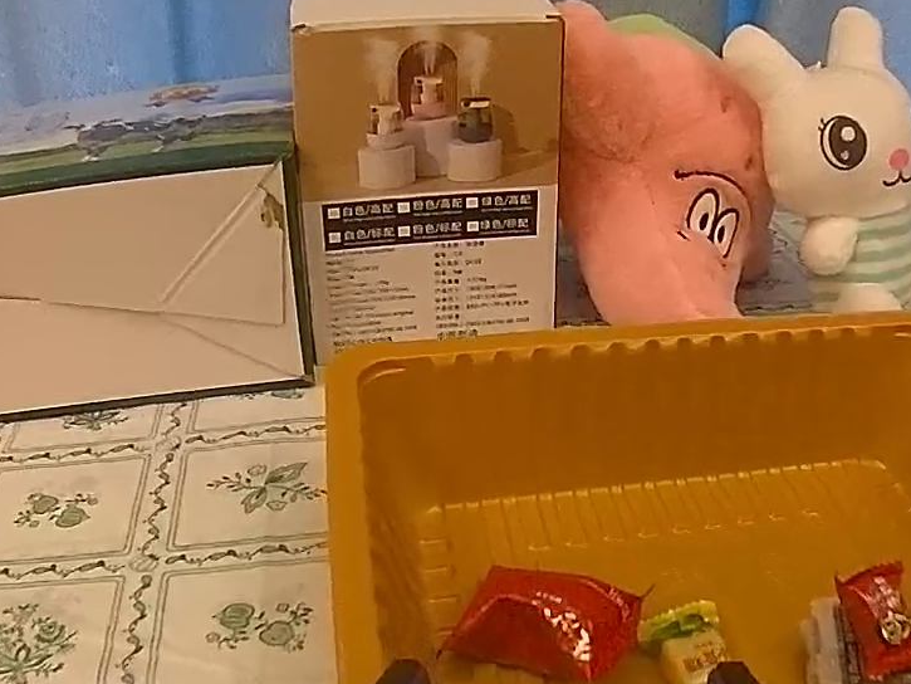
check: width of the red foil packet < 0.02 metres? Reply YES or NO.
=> NO
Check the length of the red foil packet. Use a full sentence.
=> The overall length of the red foil packet works out to 0.060 metres.
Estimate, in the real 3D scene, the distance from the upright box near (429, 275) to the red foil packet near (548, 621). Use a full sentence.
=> Measured in 3D, the distance from the upright box to the red foil packet is 0.238 metres.
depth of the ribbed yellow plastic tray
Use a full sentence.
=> Relative to the camera, the ribbed yellow plastic tray sits at a depth of 0.398 metres.
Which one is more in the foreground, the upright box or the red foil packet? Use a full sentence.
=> In the depth comparison of the upright box and the red foil packet, the closer one is the red foil packet.
